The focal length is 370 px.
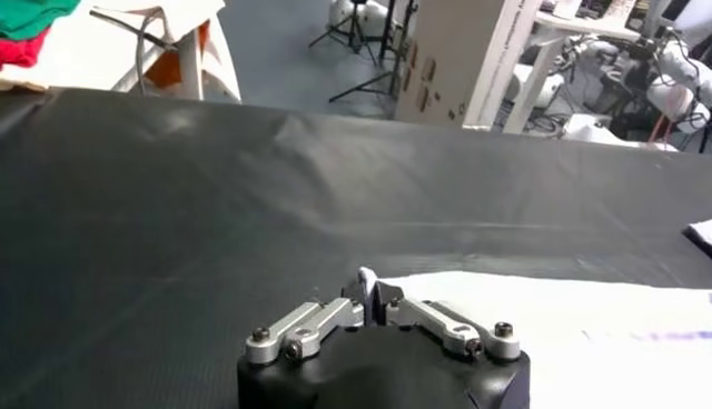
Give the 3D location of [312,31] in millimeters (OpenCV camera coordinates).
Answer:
(-398, -1559, 3268)

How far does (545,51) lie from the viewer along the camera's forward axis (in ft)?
4.246

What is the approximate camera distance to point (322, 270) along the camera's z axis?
23.5cm

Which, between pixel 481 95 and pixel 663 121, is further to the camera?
pixel 663 121

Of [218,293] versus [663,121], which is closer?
[218,293]

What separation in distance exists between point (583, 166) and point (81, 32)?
2.049 feet

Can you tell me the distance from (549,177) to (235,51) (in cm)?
271.0

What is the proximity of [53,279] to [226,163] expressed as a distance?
0.140 m

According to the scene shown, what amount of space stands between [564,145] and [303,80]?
87.26 inches

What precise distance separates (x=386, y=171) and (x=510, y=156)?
0.496 ft

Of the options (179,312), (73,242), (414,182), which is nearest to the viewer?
(179,312)

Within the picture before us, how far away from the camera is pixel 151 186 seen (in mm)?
268

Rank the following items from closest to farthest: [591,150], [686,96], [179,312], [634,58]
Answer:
[179,312]
[591,150]
[634,58]
[686,96]

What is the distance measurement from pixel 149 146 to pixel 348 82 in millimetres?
2363

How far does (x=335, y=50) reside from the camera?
298.4cm

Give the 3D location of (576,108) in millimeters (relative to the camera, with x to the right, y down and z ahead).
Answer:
(1756, -772, 2886)

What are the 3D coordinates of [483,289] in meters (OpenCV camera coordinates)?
(0.085, 0.056, 0.243)

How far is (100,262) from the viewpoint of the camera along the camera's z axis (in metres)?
0.212

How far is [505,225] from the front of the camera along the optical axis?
0.986ft

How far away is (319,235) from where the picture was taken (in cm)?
25.8

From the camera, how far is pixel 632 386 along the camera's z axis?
0.678 ft

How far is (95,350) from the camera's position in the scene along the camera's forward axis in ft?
0.575

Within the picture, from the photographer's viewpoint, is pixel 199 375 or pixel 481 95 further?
pixel 481 95
